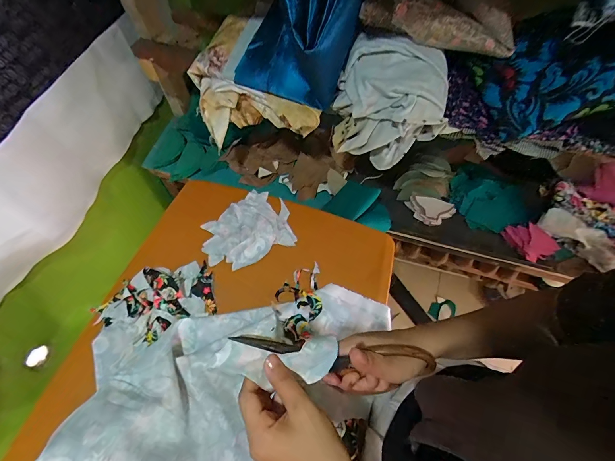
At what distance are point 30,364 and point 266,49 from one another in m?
0.88

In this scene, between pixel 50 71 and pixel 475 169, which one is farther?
pixel 475 169

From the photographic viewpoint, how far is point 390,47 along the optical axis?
0.50m

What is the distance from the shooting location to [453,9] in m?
0.48

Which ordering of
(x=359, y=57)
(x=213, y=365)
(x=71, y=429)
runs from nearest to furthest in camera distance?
(x=213, y=365) → (x=71, y=429) → (x=359, y=57)

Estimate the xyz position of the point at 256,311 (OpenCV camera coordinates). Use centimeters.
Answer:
(-8.9, 14.0, 53.4)

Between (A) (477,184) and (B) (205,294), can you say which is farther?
(A) (477,184)

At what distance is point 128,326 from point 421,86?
2.061ft

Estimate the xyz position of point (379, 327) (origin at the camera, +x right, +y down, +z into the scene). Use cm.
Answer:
(12.3, 16.5, 52.8)

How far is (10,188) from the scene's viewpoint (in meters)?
0.54

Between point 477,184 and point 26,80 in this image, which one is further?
point 477,184

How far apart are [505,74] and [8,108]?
827 millimetres

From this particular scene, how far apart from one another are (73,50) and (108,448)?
27.25 inches

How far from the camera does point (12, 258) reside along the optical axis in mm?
593

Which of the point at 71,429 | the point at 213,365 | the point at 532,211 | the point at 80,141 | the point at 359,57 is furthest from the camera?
the point at 532,211

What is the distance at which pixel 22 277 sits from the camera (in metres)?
0.62

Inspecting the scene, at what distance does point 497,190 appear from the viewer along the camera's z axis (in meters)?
0.76

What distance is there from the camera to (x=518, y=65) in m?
0.50

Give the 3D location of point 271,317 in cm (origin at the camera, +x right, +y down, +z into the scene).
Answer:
(-6.2, 15.0, 53.2)

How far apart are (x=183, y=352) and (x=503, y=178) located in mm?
843

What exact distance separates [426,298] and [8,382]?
1.28 m

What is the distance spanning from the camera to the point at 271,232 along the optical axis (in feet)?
2.00

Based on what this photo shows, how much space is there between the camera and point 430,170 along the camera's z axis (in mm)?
746
